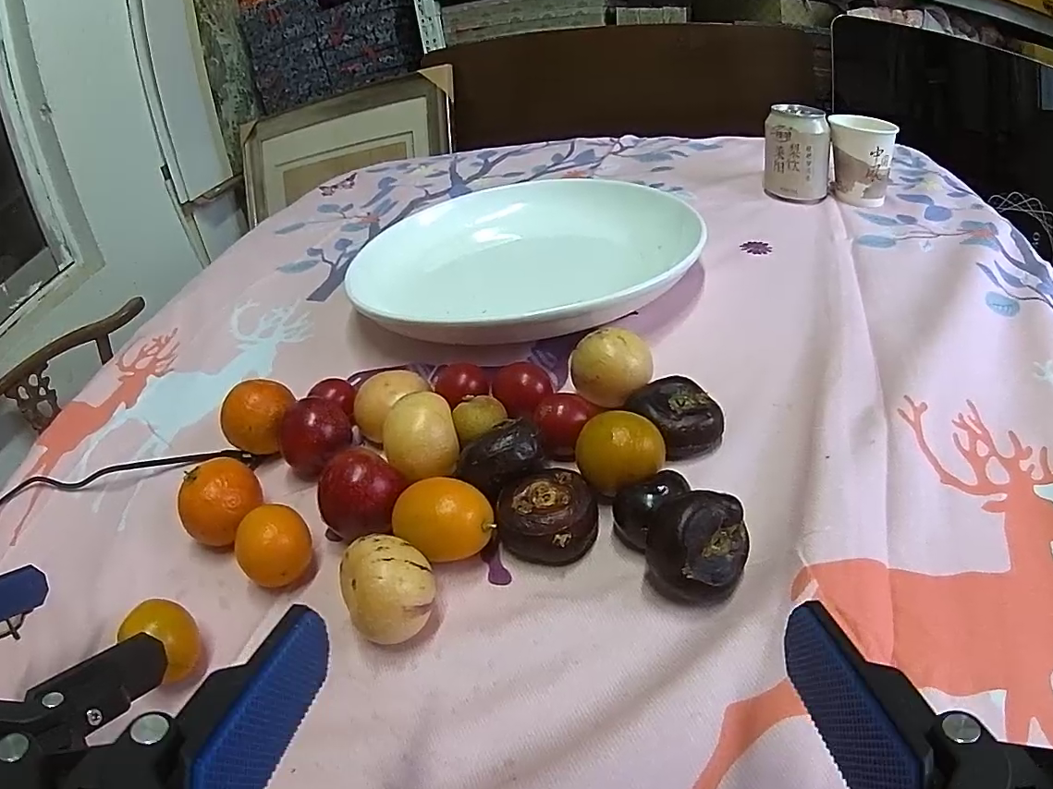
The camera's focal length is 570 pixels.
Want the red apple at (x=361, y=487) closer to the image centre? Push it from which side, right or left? Left.
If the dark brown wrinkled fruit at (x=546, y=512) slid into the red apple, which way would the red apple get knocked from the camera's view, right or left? Left.
